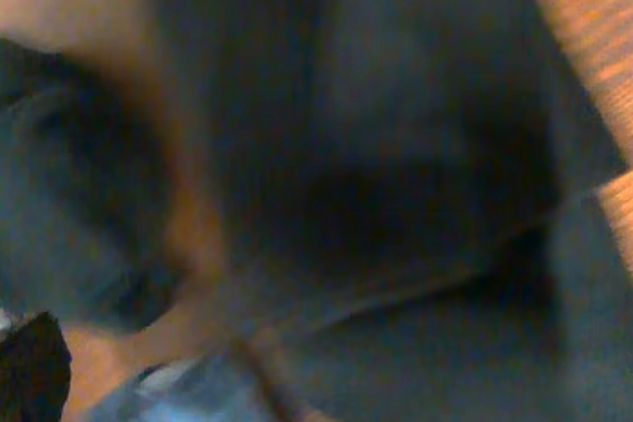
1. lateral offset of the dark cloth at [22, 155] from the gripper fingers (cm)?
11.0 cm left
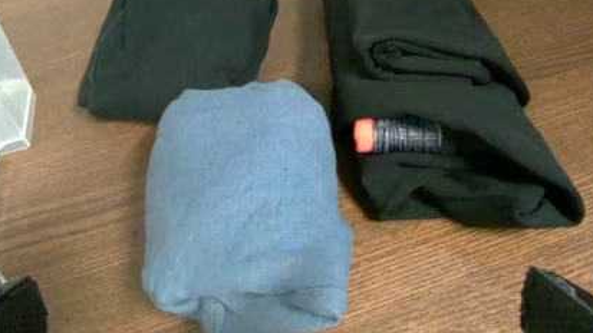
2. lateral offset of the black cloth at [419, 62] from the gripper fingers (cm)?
8.5 cm right
